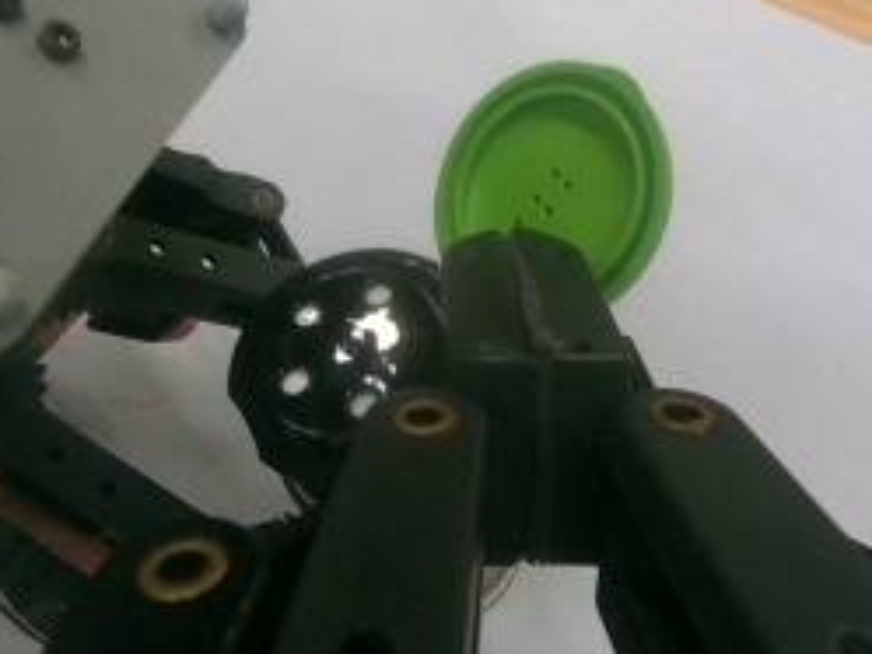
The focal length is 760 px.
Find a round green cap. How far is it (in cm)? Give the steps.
Pixel: (555, 173)
Edge pixels: (453, 136), (672, 201)
Size in the image = sqrt((672 - 453)**2 + (201 - 136)**2) = 228 px
Physical size ~ 3.6 cm
Distance from the camera = focal length * physical size / size in the image = 760 * 3.6 / 228 = 12.0 cm
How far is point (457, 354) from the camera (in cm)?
9.1
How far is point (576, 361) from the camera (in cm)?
8.9
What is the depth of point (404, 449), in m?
0.079
